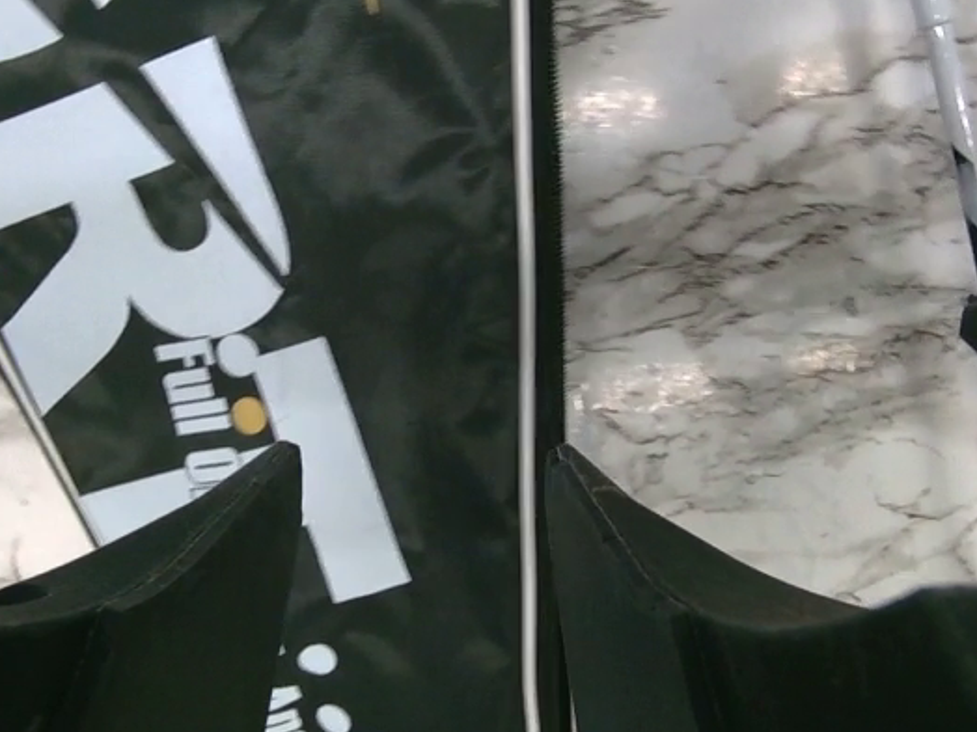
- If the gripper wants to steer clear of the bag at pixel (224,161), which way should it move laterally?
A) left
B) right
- B) right
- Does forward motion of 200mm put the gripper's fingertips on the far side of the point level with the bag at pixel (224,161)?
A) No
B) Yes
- B) Yes
